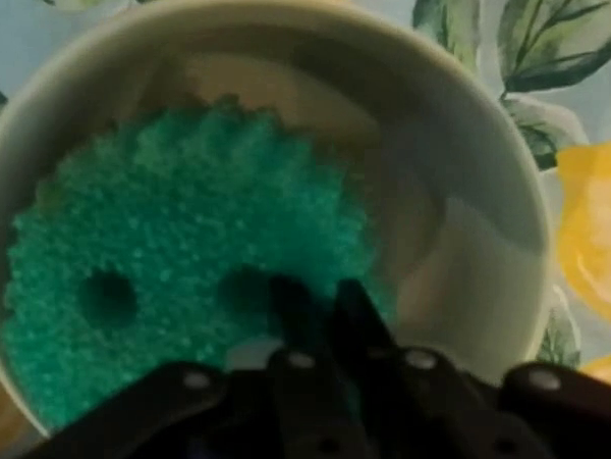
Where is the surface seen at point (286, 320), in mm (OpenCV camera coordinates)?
(-4, 18, 152)

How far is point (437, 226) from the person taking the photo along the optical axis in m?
0.238

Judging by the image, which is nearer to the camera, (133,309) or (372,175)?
(133,309)

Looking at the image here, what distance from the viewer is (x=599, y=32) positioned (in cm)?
23.7

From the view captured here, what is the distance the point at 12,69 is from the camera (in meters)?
0.230

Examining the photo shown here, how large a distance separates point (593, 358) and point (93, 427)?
8.43 inches

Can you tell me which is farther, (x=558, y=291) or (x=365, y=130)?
(x=558, y=291)

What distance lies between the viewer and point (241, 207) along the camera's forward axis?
0.533 ft

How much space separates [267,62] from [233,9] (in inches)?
0.81

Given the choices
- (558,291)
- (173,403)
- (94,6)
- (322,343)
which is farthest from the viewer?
(558,291)

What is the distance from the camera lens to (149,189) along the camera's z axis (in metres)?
0.161

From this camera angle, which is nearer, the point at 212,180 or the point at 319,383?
the point at 319,383

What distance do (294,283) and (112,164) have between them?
4.8 centimetres

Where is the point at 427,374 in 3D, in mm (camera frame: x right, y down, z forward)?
(19, 24, 127)

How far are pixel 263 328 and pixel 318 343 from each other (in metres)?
0.036

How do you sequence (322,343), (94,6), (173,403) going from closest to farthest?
(173,403)
(322,343)
(94,6)

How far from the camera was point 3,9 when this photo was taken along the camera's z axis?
224 mm

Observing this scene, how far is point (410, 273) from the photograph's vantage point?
24.5 centimetres

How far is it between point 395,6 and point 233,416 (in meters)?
0.152

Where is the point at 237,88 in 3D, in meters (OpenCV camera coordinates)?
(-0.021, -0.044, 0.231)

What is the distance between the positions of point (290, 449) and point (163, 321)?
0.253 feet

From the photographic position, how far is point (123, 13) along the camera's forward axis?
0.698 feet

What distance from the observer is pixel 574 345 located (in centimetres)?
27.3
